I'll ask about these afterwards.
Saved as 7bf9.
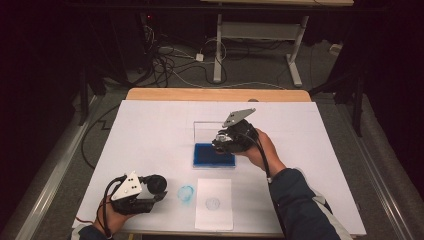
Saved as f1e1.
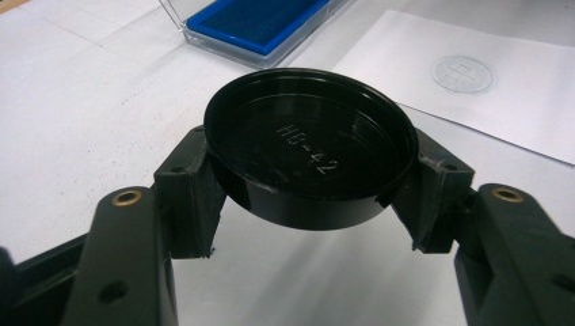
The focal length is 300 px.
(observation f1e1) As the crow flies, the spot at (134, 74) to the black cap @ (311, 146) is 7 inches.
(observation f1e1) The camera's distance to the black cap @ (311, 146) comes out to 4 inches.
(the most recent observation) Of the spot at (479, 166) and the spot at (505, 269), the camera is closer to the spot at (505, 269).
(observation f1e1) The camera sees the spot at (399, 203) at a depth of 4 inches.
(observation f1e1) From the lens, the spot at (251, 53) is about 8 inches away.
